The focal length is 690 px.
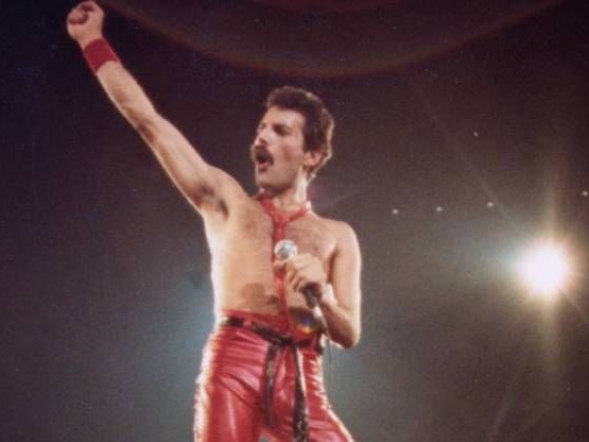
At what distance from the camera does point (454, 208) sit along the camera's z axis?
611cm

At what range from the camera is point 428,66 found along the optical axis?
540 centimetres

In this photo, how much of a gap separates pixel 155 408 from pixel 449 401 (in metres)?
2.55

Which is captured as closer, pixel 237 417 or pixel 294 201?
pixel 237 417

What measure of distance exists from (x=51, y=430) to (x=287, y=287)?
3.88 m

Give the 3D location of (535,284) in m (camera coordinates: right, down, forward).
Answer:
(2.12, 0.56, 6.08)

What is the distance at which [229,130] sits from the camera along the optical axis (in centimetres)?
559

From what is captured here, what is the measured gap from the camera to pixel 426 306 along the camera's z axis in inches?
246

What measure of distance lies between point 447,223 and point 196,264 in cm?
224

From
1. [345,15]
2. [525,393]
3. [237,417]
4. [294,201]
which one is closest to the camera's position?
[237,417]

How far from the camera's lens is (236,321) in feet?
7.71

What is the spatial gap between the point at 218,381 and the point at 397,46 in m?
3.73

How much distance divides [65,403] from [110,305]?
33.4 inches

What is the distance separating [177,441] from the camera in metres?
5.66

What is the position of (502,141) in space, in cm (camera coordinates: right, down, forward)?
(173, -66, 574)

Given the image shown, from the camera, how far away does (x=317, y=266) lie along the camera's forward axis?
6.62 ft

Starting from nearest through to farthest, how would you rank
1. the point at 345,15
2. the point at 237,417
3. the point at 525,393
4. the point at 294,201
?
1. the point at 237,417
2. the point at 294,201
3. the point at 345,15
4. the point at 525,393

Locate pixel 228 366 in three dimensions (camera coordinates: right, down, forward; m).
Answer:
(-0.22, 0.47, 2.27)

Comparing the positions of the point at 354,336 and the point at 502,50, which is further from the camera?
the point at 502,50

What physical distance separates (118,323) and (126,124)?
1.57 metres

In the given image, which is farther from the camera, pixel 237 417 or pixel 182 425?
pixel 182 425

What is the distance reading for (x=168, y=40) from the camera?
5.08 metres

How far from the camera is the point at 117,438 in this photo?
554 centimetres
